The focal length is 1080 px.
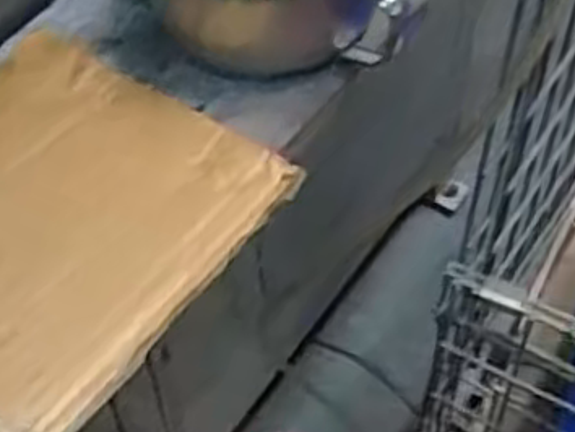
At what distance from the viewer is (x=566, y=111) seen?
39.65 inches

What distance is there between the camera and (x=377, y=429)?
1377 mm

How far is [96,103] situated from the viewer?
2.017 ft

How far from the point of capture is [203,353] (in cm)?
111.4

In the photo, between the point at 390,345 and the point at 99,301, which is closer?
the point at 99,301

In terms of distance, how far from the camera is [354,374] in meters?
1.384

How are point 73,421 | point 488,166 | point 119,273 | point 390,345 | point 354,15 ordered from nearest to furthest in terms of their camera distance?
point 73,421, point 119,273, point 354,15, point 488,166, point 390,345

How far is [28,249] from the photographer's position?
560mm

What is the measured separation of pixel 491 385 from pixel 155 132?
0.536 meters

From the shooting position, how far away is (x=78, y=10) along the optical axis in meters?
0.677

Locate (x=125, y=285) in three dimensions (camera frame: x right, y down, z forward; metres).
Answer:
(-0.083, 0.035, 0.548)

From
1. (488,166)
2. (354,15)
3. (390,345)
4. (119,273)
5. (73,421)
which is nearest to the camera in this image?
(73,421)

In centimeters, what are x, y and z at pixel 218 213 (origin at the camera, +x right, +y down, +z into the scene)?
(-3.6, -0.1, 56.0)

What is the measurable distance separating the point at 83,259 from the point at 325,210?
779 millimetres

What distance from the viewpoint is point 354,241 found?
1.358m

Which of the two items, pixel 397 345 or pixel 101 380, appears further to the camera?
pixel 397 345

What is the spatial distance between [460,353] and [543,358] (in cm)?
8.6

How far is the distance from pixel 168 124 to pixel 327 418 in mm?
692

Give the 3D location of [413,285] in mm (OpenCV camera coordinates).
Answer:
(161, 88, 1400)

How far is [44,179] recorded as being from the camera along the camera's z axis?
0.585 m

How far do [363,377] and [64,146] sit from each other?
85.3cm

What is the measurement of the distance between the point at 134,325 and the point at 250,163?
0.110m

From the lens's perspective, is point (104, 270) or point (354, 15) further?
point (354, 15)
